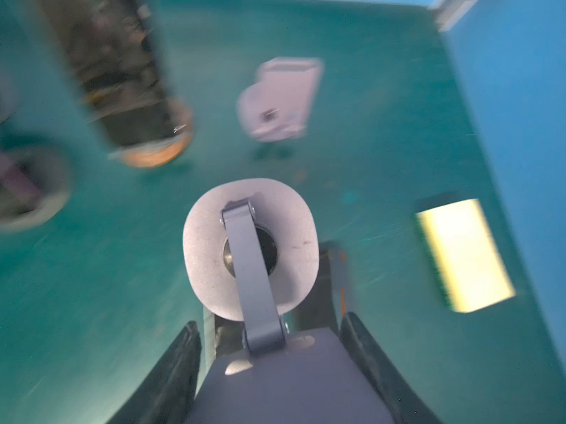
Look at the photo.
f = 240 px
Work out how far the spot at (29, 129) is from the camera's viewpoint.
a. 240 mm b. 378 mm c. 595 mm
a
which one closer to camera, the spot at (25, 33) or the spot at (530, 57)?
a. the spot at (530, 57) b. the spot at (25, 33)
b
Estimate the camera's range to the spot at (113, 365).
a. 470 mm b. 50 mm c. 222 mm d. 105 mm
c
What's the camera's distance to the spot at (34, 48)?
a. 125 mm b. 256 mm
b
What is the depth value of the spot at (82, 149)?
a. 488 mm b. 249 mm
b
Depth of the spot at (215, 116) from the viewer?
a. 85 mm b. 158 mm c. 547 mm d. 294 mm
d
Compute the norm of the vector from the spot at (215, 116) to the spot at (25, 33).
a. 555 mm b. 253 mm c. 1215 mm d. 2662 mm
b
